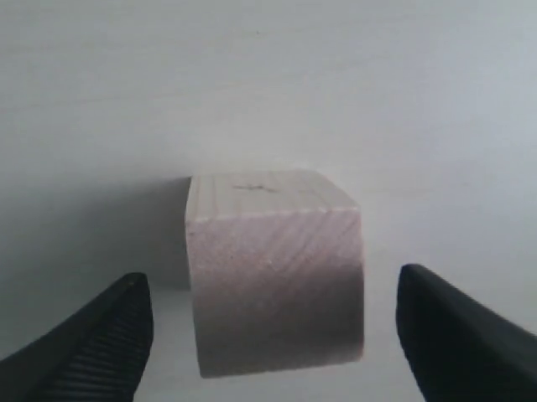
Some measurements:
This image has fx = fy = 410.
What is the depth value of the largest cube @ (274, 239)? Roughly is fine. Approximately 4 inches.
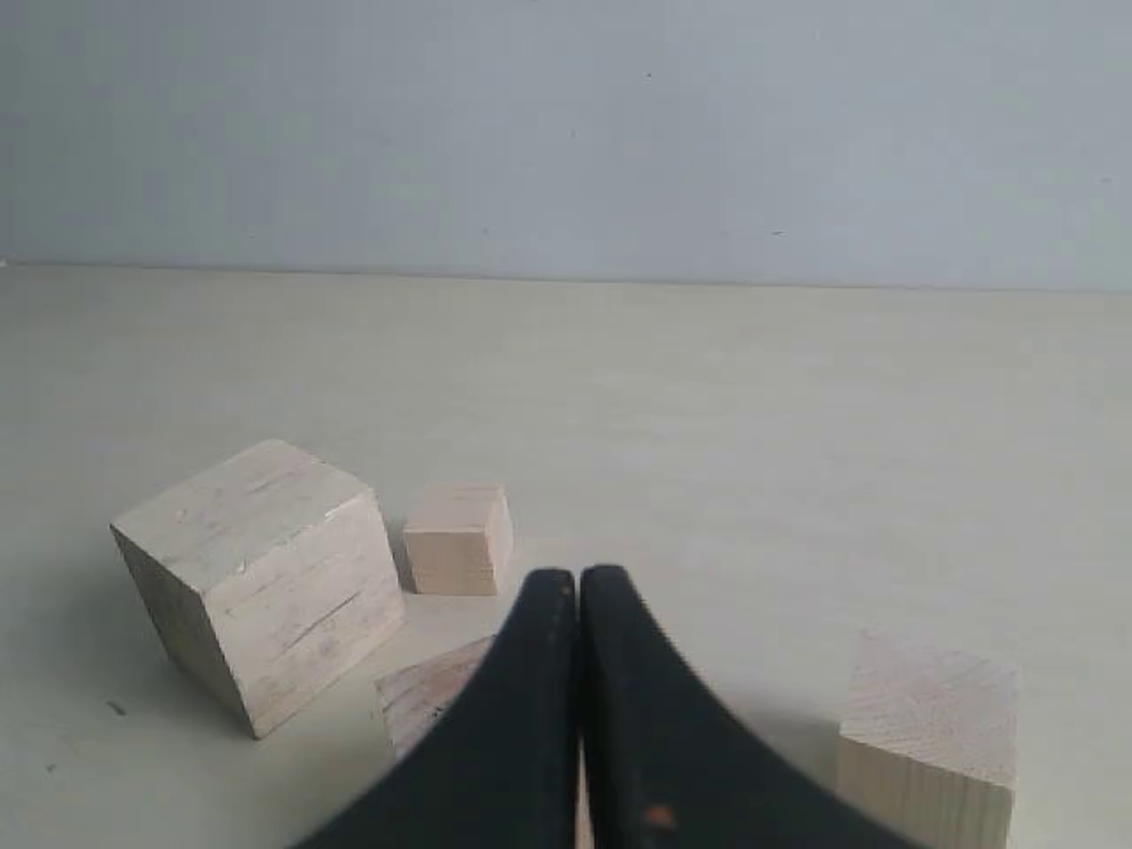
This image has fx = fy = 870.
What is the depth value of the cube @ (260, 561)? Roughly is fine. Approximately 13 inches.
